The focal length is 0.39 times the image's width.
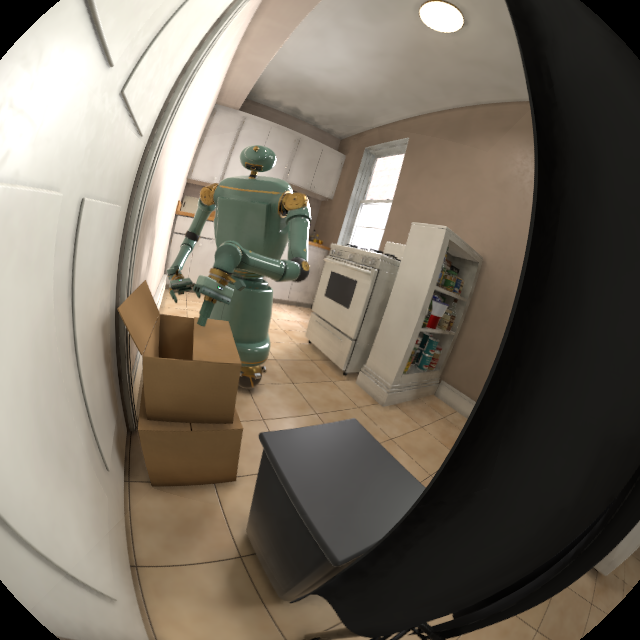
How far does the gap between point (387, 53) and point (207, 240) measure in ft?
8.782

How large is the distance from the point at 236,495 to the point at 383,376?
1.147 m

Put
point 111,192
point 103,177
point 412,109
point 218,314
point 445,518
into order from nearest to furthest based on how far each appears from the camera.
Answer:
point 445,518 < point 103,177 < point 111,192 < point 218,314 < point 412,109

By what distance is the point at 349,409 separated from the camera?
137.2 centimetres

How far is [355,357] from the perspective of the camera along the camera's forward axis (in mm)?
1750

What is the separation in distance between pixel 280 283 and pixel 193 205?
1595 millimetres

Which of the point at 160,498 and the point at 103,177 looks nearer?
the point at 103,177

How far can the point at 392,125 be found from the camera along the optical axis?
7.865 ft

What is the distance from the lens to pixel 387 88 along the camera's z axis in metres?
1.736

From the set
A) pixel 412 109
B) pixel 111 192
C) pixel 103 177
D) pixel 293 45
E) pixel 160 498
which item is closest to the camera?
pixel 103 177

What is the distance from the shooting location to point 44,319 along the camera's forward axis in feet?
0.553

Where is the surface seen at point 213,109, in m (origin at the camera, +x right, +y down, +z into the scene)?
(-1.312, -2.593, 2.081)

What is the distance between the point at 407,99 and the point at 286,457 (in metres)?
3.156

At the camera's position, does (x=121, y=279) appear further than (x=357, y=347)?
No

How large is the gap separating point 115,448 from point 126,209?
26.93 inches

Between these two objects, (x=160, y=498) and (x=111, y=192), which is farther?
(x=160, y=498)

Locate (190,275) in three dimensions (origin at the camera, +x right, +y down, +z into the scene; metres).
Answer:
(-1.477, -0.507, 2.541)

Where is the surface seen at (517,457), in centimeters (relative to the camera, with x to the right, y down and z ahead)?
(8.0, 5.6, 6.7)

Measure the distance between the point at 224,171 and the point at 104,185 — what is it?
9.292 ft

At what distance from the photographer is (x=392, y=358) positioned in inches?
58.96

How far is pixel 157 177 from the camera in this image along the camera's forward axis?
71.7 centimetres

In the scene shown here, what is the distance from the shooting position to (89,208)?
0.247 meters

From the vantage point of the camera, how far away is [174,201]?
1.751 m
